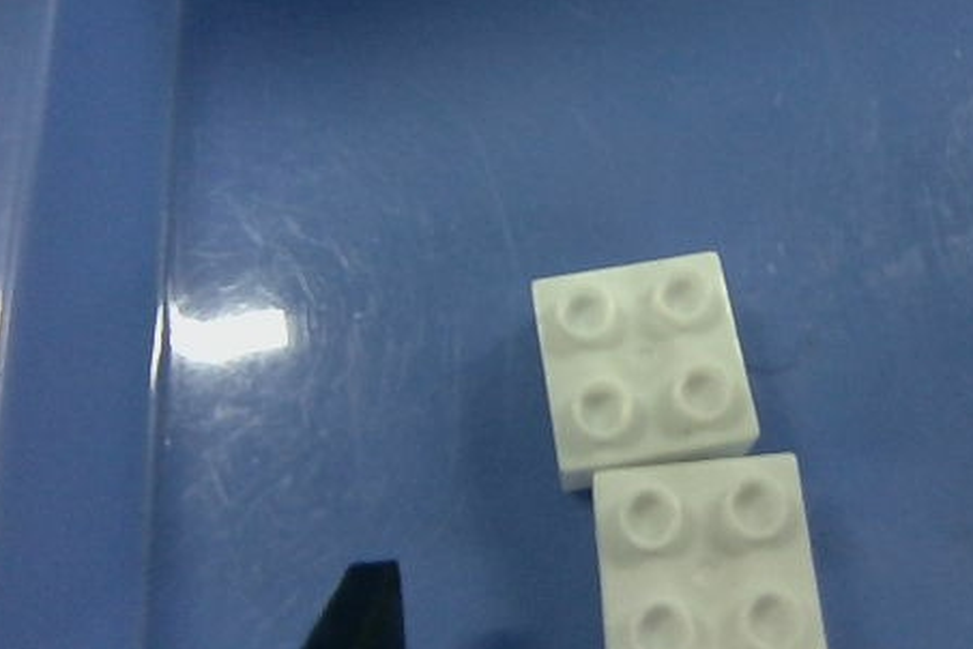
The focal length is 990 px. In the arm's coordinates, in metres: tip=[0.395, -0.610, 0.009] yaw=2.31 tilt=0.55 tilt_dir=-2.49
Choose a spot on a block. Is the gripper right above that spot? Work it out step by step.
Block: pixel (705, 559)
Spot straight below the gripper: (703, 588)
Error right in the picture ≈ -0.001 m
Error up in the picture ≈ 0.002 m
Picture right, in the arm's axes = (cos(yaw), sin(yaw)) = (cos(2.31), sin(2.31)) = (-0.674, 0.739)
Picture up, in the arm's axes = (-sin(yaw), cos(yaw)) = (-0.739, -0.674)
Move = error right × picture right + error up × picture up = -0.001 × (-0.674, 0.739) + 0.002 × (-0.739, -0.674) = (-0.001, -0.002) m
Goal = tip + move = (0.395, -0.610) + (-0.001, -0.002) = (0.394, -0.612) m
Distance to move = √((-0.001)² + (-0.002)²) = 0.002 m
Lined up (within 0.02 m)? 0.002 < 0.02, so yes
